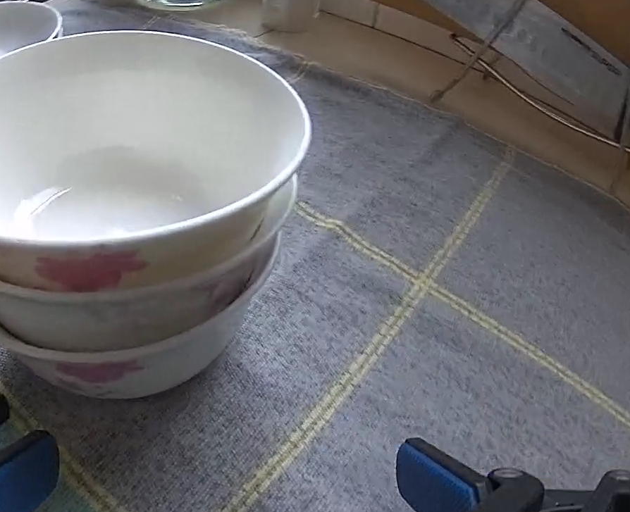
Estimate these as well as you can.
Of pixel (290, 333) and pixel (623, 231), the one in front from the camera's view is pixel (290, 333).
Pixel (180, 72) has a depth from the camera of 173 mm.
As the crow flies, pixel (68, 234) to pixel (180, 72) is 69 mm.
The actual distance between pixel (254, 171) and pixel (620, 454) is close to 187 mm.
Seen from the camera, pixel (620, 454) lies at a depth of 186 mm.
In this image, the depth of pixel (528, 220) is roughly 284 mm.
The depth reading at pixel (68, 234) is 157 mm.
